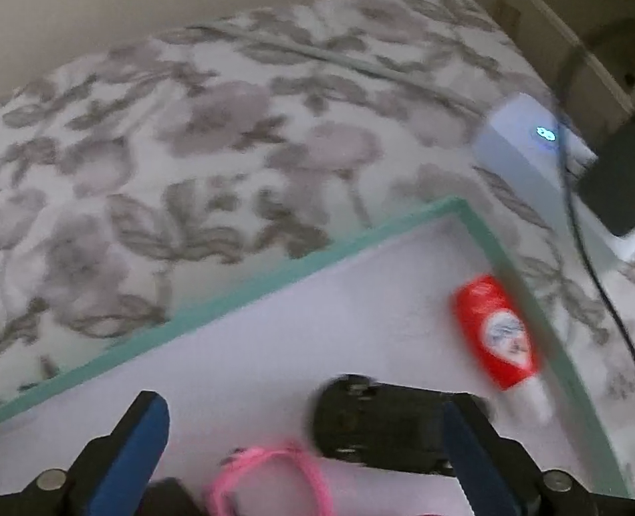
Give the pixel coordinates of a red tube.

(497, 339)

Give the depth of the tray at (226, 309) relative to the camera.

~16.8 cm

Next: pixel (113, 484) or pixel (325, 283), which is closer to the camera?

pixel (113, 484)

